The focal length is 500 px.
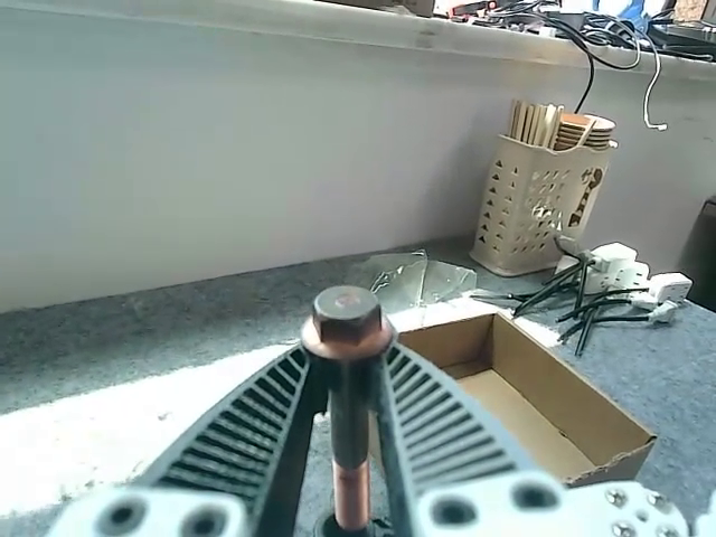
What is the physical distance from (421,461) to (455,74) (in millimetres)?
561

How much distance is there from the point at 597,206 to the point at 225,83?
0.60m

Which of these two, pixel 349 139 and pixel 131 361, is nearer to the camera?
pixel 131 361

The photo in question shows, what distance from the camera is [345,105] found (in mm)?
521

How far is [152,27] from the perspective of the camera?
0.40 m

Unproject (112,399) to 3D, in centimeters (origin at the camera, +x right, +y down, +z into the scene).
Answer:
(-17.6, 9.6, 36.4)

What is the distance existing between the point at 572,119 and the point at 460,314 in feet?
0.88

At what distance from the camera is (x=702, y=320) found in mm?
614

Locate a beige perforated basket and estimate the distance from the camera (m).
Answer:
(538, 213), 0.595 m

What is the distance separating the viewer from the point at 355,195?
1.901 ft

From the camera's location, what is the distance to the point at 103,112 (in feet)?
1.34

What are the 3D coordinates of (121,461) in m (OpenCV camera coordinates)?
(-0.148, 0.122, 0.316)

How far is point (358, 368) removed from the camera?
10.8cm

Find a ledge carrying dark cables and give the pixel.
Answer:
(604,34)

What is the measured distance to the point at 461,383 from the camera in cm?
43.0

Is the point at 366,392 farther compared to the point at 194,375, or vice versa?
the point at 194,375

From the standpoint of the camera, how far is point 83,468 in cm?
30.9

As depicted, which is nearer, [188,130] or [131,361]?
[131,361]

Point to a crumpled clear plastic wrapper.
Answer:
(408, 278)

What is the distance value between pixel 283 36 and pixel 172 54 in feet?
0.32
